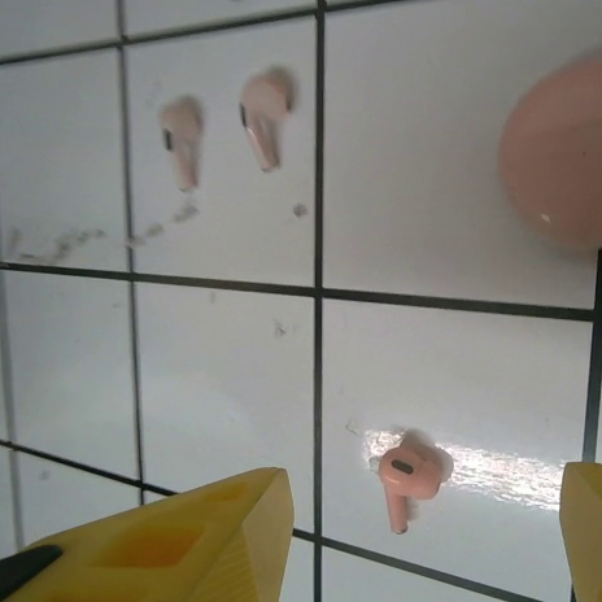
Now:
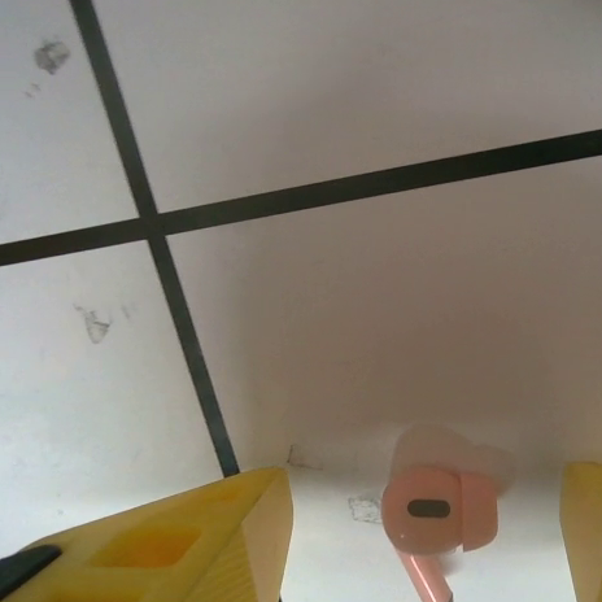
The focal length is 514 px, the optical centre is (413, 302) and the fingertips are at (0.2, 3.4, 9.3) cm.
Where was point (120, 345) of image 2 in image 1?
[287, 343]
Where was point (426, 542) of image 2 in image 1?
[398, 487]
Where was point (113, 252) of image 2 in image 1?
[297, 299]
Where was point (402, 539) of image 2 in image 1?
[387, 481]
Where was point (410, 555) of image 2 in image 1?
[390, 493]
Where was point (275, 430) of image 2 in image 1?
[345, 408]
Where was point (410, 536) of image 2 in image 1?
[391, 480]
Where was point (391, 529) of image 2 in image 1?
[382, 474]
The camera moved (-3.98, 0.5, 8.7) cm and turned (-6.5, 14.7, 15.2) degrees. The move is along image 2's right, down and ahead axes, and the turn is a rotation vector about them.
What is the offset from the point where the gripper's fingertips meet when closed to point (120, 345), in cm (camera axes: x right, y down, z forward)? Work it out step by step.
Match in image 1: (287, 343)
Lens distortion: small, but the shift is too small to rely on once the turn is undone
Depth ≈ 9.9 cm
Right of the camera = (x - centre x) * depth / focal length = (120 - 413) * 9.9 / 514 = -5.6 cm
Down from the camera = (y - centre y) * depth / focal length = (345 - 302) * 9.9 / 514 = 0.8 cm
From the fingertips = (right, down, depth) - fingertips = (-5.6, 0.8, 9.9) - (0.2, 3.4, 9.3) = (-5.8, -2.6, 0.6) cm
Is that point where the fingertips would close? no
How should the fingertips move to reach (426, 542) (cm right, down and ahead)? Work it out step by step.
Match in image 1: (398, 487)
Lens distortion: small
Corrected for the turn = (398, 487) rotated by (6.5, -14.7, -15.2) degrees = (309, 443)
Shift in x = 309 - 426 = -117 px
Pixels from centre = 309 - 413 = -104 px
Depth = (focal length * move right - pixels from centre * move ahead) / shift = (514 * (-3.98) - (-104) * 8.7) / (-117) = (-2045.72 - (-904.8)) / (-117) = -1140.92 / (-117) = 9.8 cm
Right of the camera = (x - centre x) * depth / focal length = (426 - 413) * 9.8 / 514 = 0.2 cm
Down from the camera = (y - centre y) * depth / focal length = (542 - 302) * 9.8 / 514 = 4.6 cm
From the fingertips = (right, down, depth) - fingertips = (0.2, 4.6, 9.8) - (0.2, 3.4, 9.3) = (0.0, 1.2, 0.5) cm
Is that point where the fingertips would close? maybe
